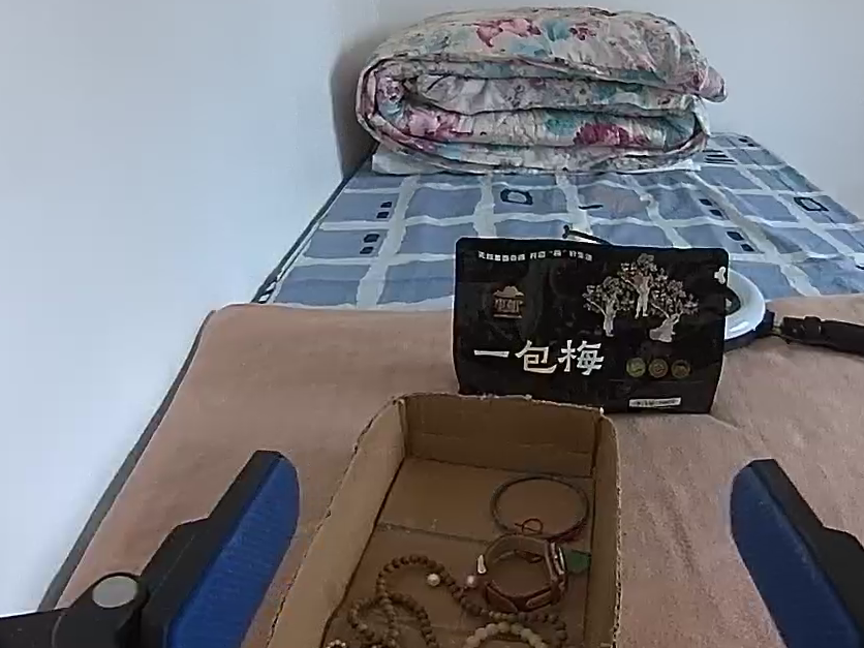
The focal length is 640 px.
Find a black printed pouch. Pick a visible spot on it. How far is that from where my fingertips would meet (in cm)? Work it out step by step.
Where the fingertips would meet: pixel (507, 459), depth: about 13.1 cm
Black printed pouch: pixel (589, 329), depth: about 54.5 cm
Ahead = object depth - fingertip depth = 54.5 - 13.1 = 41.4 cm
Right of the fingertips: about 7.0 cm
Down from the fingertips: about -0.3 cm
Total distance = sqrt(ahead^2 + right^2 + down^2) = sqrt(41.4^2 + 7.0^2 + (-0.3)^2) = 42.0 cm
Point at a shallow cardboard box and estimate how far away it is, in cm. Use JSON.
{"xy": [326, 551], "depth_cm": 35.5}
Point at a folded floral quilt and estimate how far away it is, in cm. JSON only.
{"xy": [537, 91], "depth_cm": 122.5}
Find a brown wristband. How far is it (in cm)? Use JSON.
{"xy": [527, 572], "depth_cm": 39.6}
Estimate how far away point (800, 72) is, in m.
1.652
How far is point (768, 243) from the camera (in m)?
0.969
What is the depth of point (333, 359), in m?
0.630
